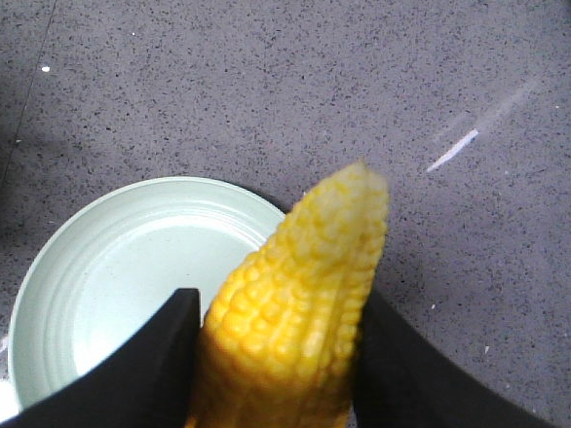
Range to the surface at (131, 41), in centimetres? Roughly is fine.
37
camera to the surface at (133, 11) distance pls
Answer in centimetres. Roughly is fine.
38
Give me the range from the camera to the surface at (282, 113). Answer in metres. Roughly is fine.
0.37
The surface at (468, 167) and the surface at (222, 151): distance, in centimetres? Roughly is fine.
19
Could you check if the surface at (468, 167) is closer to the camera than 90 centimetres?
yes
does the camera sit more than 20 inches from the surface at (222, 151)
no
